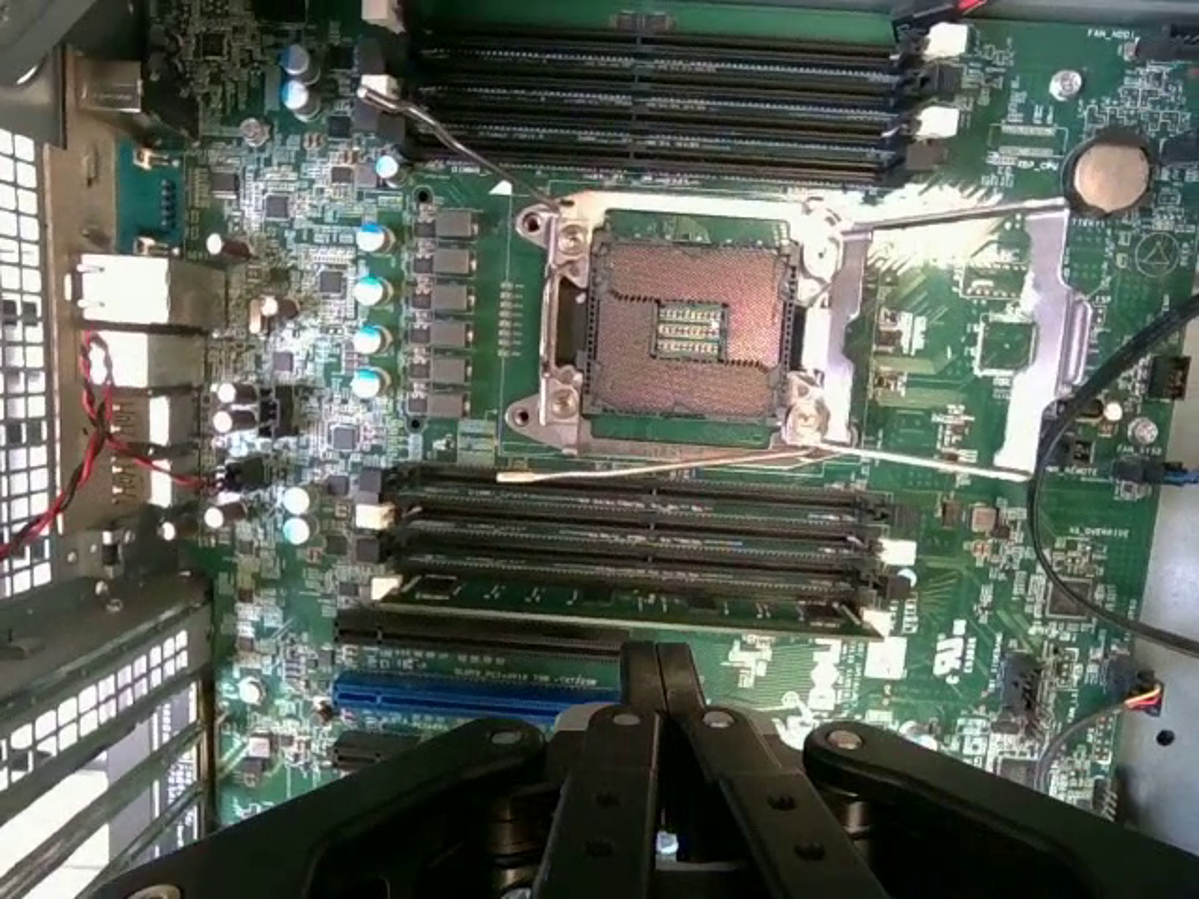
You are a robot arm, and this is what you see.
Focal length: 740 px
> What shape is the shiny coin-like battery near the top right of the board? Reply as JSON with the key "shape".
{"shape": "round"}
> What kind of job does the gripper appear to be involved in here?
Assembling or servicing a computer
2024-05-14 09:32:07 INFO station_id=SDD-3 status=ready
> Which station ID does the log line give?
SDD-3
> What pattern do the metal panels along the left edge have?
A grid of holes
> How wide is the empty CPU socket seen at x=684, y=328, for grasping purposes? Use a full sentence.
In reality, the empty CPU socket seen at x=684, y=328 is 0.058 m wide.
